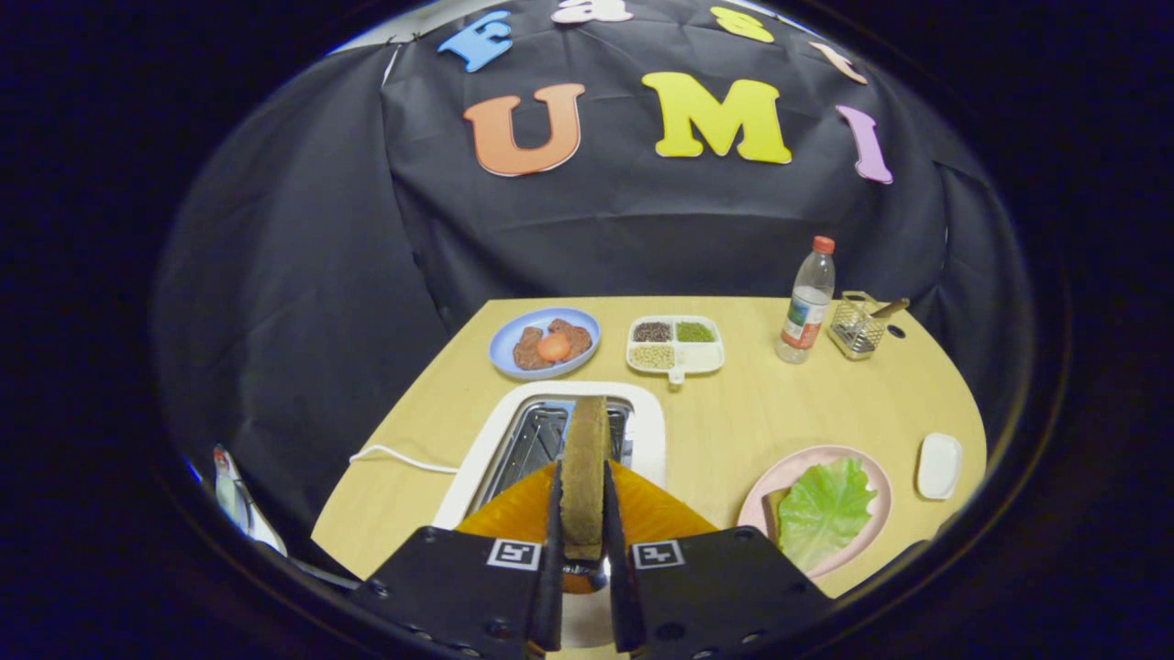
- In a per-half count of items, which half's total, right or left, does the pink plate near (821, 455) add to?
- Right
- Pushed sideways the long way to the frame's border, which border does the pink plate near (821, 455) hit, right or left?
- Left
